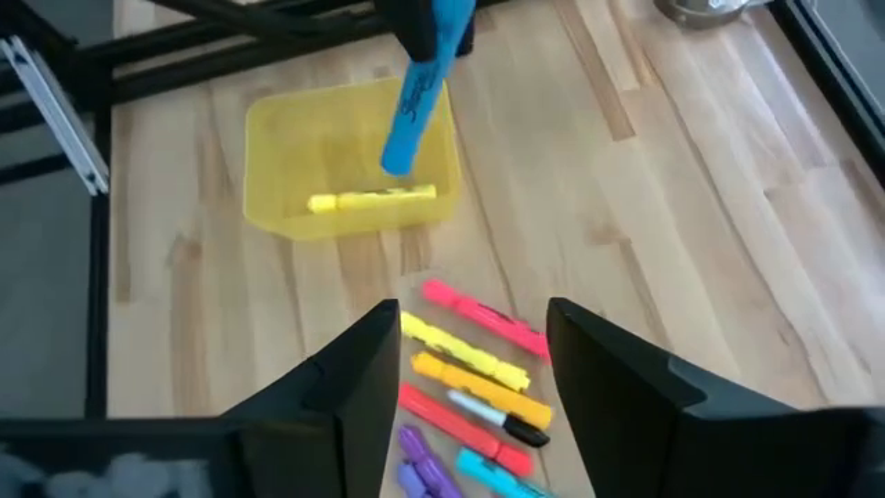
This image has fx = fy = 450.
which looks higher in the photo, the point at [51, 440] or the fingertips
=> The fingertips.
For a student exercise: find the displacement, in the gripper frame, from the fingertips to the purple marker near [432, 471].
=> Left: 17 mm; down: 230 mm; forward: 169 mm.
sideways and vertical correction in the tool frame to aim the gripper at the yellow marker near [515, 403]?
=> Right: 49 mm; down: 186 mm.
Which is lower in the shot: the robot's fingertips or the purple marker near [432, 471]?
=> The purple marker near [432, 471].
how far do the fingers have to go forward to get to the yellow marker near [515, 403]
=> 194 mm.
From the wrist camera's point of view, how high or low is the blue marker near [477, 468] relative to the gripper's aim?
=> Down: 225 mm.
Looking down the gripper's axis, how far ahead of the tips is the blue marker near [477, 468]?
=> 167 mm.
